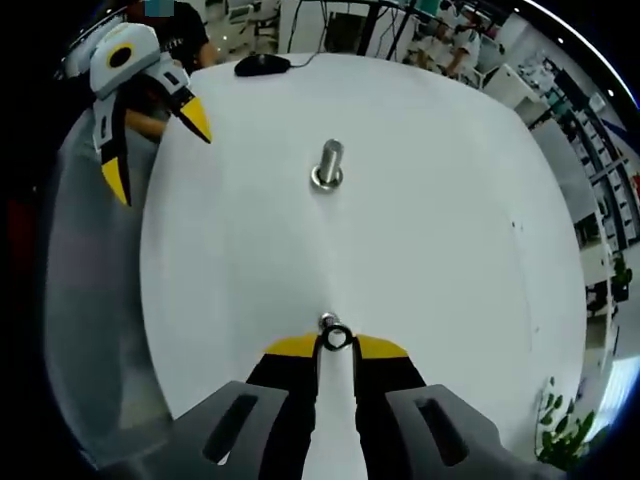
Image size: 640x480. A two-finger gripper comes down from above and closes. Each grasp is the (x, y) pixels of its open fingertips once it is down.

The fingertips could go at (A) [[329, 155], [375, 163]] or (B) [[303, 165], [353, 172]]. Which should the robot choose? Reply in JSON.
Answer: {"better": "B", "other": "finger_hits_object"}

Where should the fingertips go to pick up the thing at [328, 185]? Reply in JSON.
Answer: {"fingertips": [[309, 162], [348, 171]]}

